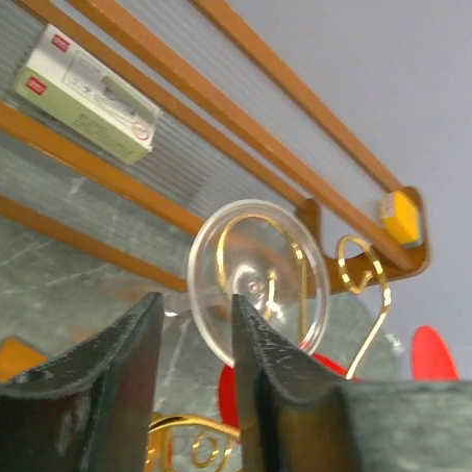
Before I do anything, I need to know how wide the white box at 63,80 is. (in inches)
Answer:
2.4 in
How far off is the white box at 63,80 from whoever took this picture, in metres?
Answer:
0.310 m
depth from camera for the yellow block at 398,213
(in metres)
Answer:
0.396 m
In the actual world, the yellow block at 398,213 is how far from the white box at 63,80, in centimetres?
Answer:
32.1 cm
